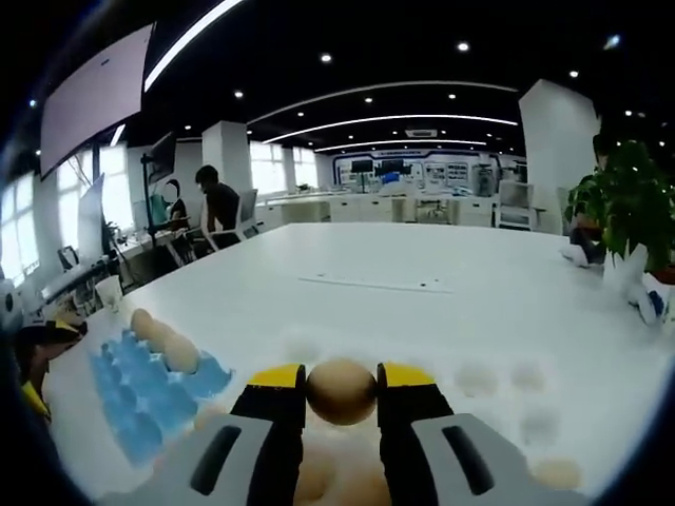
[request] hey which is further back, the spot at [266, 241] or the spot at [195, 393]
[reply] the spot at [266, 241]
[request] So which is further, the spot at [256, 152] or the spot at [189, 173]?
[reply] the spot at [256, 152]
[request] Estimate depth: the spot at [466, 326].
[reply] 25.0 centimetres
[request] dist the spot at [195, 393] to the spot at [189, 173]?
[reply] 539.3 centimetres
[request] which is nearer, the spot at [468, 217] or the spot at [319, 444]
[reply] the spot at [319, 444]
